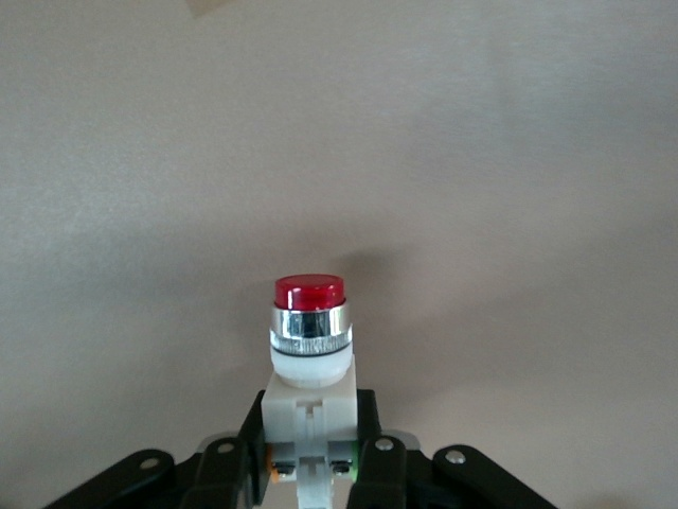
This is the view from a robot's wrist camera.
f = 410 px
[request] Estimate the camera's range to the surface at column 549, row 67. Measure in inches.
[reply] 6.0
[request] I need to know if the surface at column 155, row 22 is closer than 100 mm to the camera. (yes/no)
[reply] No.
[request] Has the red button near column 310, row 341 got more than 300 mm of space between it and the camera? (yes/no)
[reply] No.
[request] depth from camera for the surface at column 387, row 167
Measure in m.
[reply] 0.161
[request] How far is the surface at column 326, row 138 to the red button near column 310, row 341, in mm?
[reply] 77
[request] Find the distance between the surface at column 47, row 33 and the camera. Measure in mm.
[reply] 150
